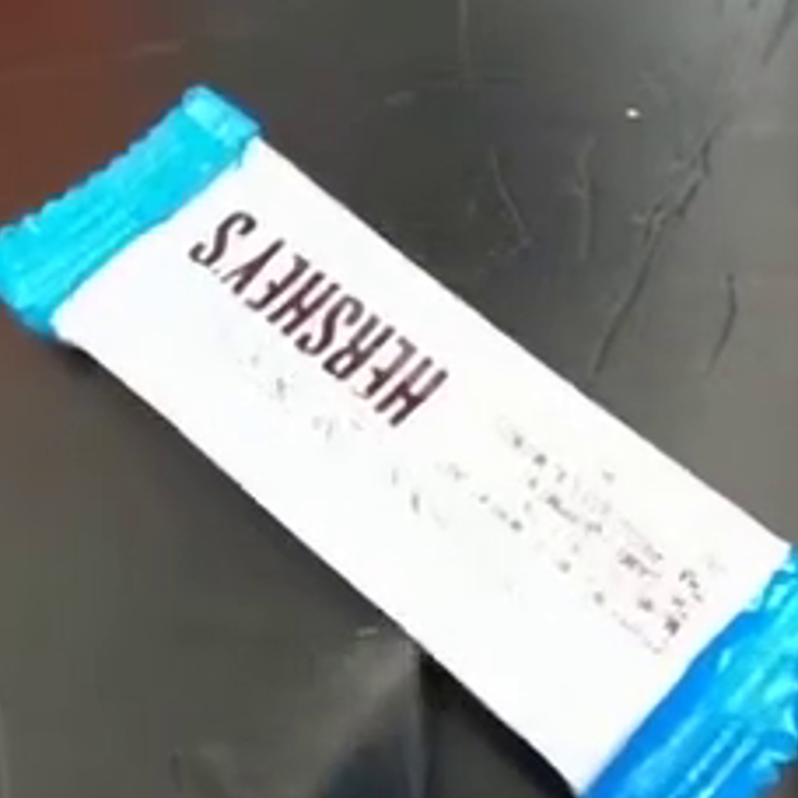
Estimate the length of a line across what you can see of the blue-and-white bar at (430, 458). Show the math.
Actual size: about 2.8 cm
Opposite edges: (334, 565), (526, 352)
Size in pixels = sqrt((526 - 334)^2 + (565 - 352)^2) = 287 px
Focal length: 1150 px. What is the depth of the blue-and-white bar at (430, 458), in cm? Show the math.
Depth = focal length * actual size / size in pixels = 1150 * 2.8 / 287 = 11.2 cm
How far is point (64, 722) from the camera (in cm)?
10.5
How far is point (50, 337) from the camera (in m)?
0.118
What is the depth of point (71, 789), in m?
0.103
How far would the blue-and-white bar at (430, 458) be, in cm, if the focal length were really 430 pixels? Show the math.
Depth = focal length * actual size / size in pixels = 430 * 2.8 / 287 = 4.2 cm
